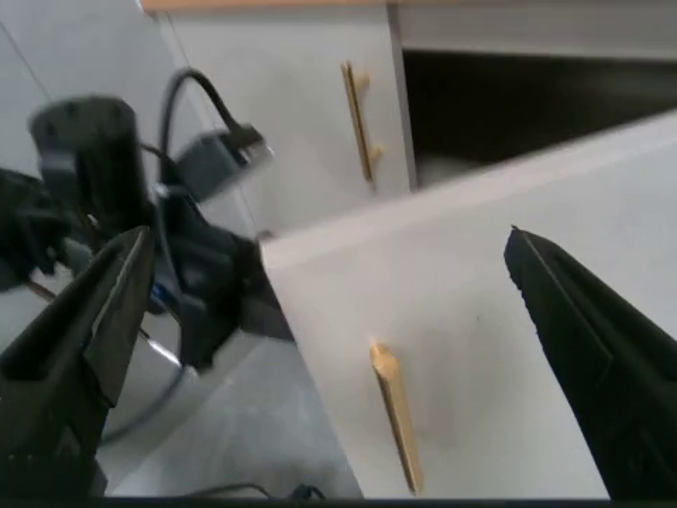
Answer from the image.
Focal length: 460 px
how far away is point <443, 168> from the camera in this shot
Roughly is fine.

About 0.57 meters from the camera.

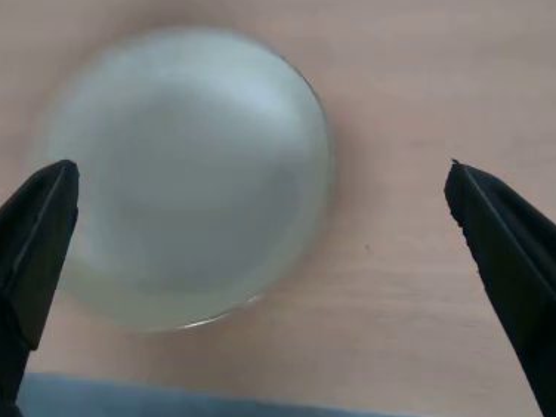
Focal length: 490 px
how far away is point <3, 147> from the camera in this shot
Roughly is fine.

About 0.25 meters from the camera.

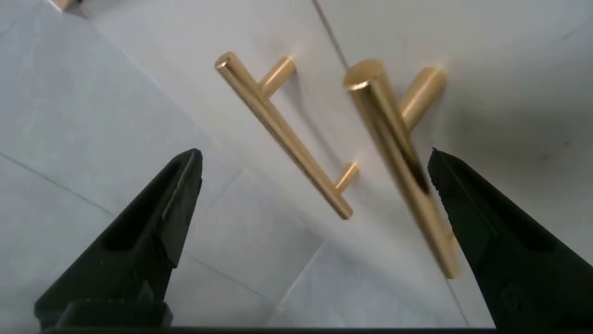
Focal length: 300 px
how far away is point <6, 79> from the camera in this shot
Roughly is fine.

About 0.37 meters from the camera.

